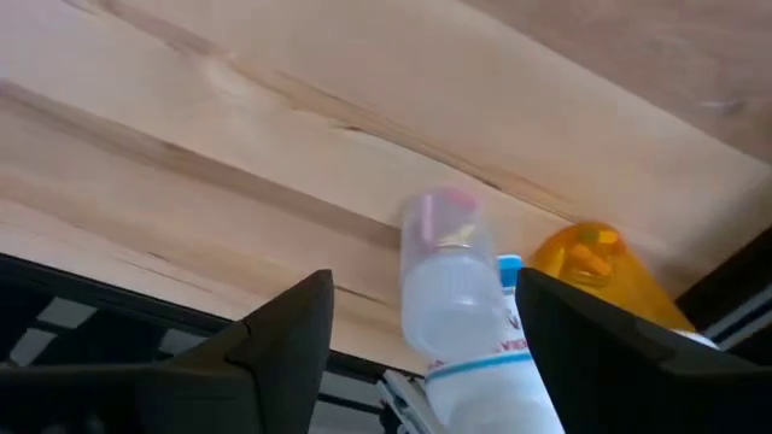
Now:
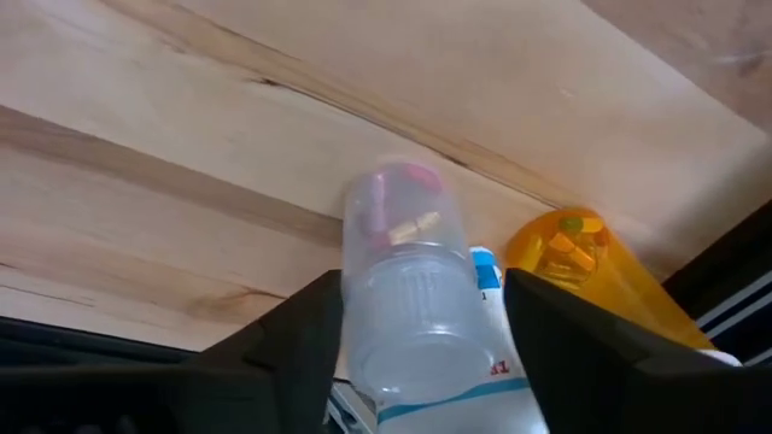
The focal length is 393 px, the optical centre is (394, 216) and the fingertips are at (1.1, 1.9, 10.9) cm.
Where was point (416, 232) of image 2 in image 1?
[455, 238]
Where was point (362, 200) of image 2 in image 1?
[415, 214]
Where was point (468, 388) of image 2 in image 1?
[490, 356]
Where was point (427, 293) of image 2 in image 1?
[463, 276]
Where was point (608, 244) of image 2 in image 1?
[623, 254]
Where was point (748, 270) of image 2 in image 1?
[750, 285]
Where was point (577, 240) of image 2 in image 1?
[595, 250]
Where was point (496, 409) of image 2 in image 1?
[514, 375]
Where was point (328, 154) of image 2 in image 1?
[392, 180]
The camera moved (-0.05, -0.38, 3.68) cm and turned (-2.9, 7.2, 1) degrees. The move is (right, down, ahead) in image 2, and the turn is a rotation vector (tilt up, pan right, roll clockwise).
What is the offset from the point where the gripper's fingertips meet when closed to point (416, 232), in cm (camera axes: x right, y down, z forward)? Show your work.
Same point in image 1: (455, 238)
Lens distortion: small, but there's too little parallax to triangulate reliably
Estimated depth ≈ 9.6 cm
Right of the camera = (x - centre x) × depth / focal length = (416 - 394) × 9.6 / 393 = 0.5 cm
Down from the camera = (y - centre y) × depth / focal length = (232 - 216) × 9.6 / 393 = 0.4 cm
From the fingertips = (right, down, depth) - fingertips = (0.5, 0.4, 9.6) - (1.1, 1.9, 10.9) = (-0.6, -1.5, -1.3) cm
Would closing now pinch that exact spot? no
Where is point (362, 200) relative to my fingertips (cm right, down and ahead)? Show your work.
Same point in image 1: (415, 214)
Lens distortion: small
With the camera's turn undone = (415, 214) rotated by (2.9, -7.2, -1) degrees = (365, 194)
Shift in y = 194 - 200 = -6 px, too small to triangulate
Estimated depth ≈ 11.3 cm
Right of the camera = (x - centre x) × depth / focal length = (362 - 394) × 11.3 / 393 = -0.9 cm
Down from the camera = (y - centre y) × depth / focal length = (200 - 216) × 11.3 / 393 = -0.5 cm
From the fingertips = (right, down, depth) - fingertips = (-0.9, -0.5, 11.3) - (1.1, 1.9, 10.9) = (-2.0, -2.4, 0.4) cm
Would closing now pinch that exact spot? no
